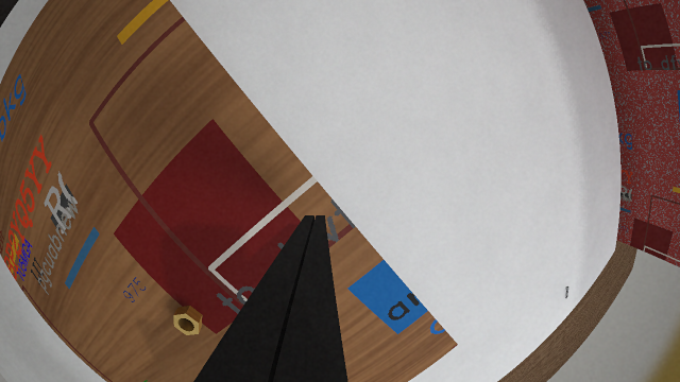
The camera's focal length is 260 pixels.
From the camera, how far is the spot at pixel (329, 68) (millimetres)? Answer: 113 mm.
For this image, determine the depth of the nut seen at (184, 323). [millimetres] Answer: 120 mm.
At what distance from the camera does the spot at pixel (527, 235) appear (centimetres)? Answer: 16.3 cm.
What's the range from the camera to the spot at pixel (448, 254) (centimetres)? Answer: 14.8 cm.
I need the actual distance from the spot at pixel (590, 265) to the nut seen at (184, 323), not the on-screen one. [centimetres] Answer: 43.8 cm.
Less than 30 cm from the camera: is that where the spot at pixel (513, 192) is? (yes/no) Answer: Yes.
